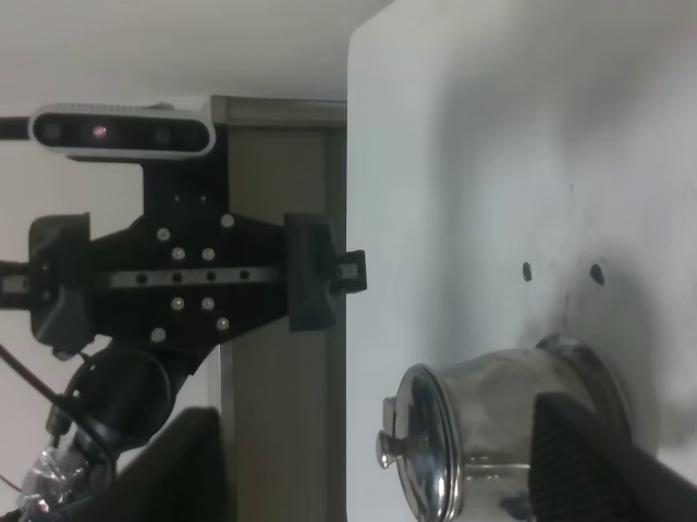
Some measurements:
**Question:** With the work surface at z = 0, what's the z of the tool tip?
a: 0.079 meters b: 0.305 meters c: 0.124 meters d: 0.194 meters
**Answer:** d

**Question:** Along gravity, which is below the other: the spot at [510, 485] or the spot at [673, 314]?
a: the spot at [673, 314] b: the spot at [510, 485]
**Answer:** a

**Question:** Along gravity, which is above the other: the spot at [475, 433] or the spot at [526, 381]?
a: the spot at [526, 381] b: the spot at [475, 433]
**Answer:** b

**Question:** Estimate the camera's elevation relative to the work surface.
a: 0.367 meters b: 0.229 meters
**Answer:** b

